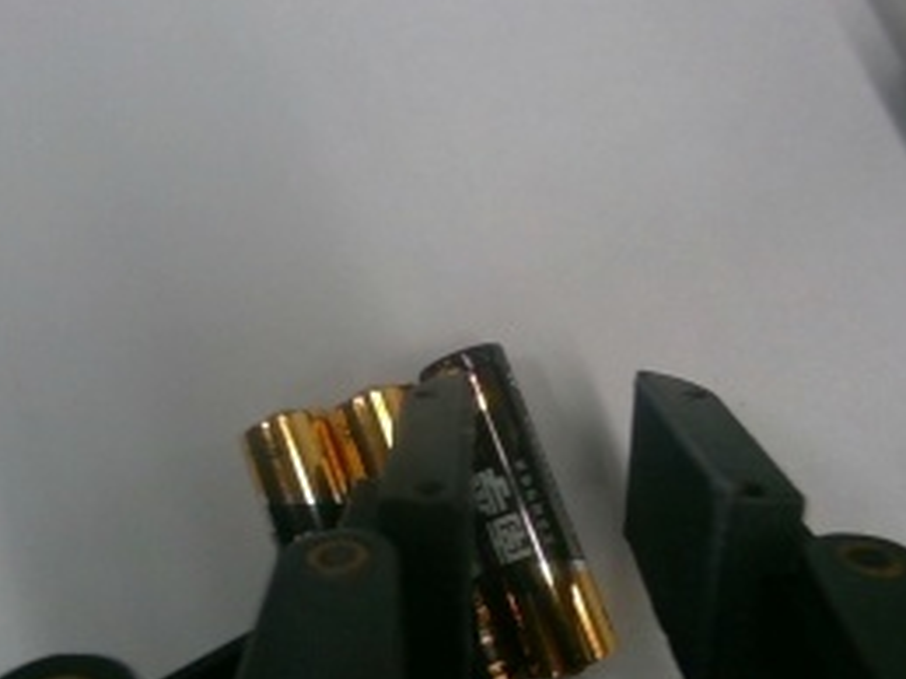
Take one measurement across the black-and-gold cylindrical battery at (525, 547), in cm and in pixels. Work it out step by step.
True size ≈ 4.7 cm
Edges: (450, 354), (574, 670)
Size in the image = √((574 - 450)² + (670 - 354)²) = 339 px
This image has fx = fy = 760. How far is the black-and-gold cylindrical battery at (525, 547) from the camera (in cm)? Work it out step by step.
Distance = focal length · true size / size in the image = 760 · 4.7 / 339 = 10.5 cm
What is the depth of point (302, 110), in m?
0.135
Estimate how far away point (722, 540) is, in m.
0.073
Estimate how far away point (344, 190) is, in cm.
13.2
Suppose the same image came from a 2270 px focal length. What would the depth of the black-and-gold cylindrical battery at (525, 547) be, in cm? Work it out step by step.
Distance = focal length · true size / size in the image = 2270 · 4.7 / 339 = 31.5 cm
